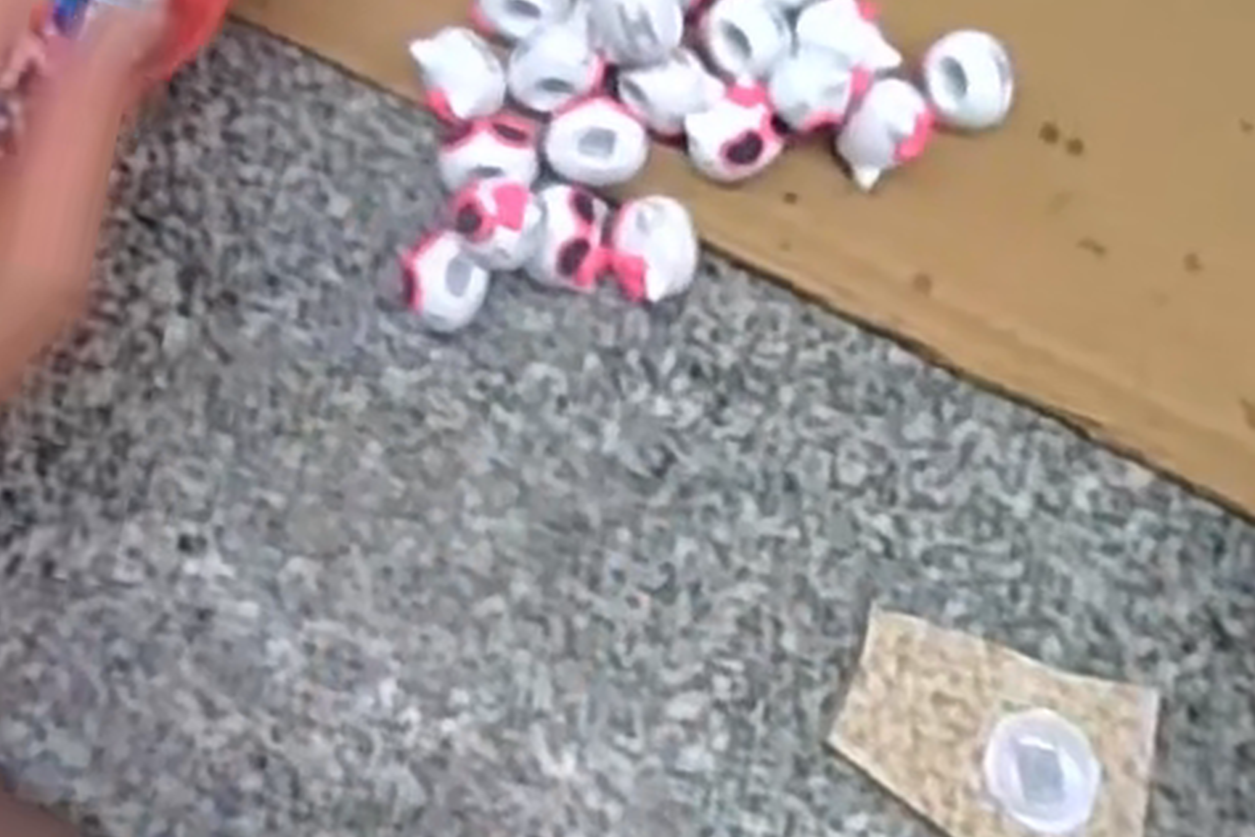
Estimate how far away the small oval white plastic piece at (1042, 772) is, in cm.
37.2
